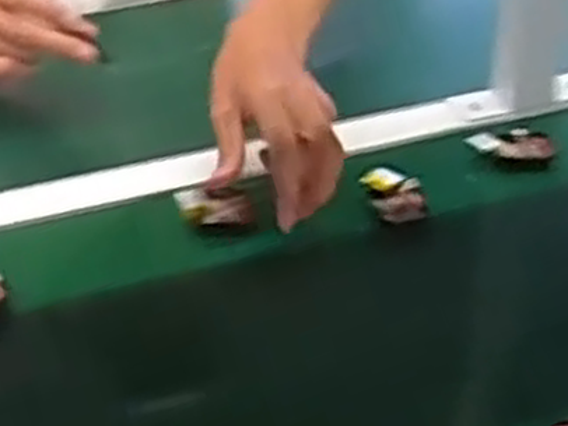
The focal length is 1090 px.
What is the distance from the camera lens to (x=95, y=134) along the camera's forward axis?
90.4 cm

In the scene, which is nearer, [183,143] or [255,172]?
[255,172]

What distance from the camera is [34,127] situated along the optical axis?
2.969 ft

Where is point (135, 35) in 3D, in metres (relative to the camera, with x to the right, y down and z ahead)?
(-0.144, -0.172, 1.071)

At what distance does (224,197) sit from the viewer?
0.78m

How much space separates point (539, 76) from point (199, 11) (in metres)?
0.37

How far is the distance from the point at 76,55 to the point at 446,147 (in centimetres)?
28.5

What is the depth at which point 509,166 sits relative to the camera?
2.658 feet

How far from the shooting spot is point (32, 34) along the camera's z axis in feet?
2.68

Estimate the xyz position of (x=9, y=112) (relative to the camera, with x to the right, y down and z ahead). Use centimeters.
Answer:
(-23.0, -8.4, 92.0)

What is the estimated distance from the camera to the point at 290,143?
72.0cm

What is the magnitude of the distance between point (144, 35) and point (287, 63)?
1.161ft

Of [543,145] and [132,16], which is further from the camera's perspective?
[132,16]

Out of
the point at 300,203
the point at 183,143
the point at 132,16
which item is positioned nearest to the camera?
the point at 300,203

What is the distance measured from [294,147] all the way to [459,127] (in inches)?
6.55

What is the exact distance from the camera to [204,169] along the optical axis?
748mm

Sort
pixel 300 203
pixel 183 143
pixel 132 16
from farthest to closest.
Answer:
1. pixel 132 16
2. pixel 183 143
3. pixel 300 203

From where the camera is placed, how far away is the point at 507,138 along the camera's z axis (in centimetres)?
81.4

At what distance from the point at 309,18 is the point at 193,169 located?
145 millimetres

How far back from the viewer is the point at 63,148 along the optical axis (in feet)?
2.95

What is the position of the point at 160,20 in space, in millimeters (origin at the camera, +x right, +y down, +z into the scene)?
(-121, -188, 1081)

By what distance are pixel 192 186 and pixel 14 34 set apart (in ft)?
0.64
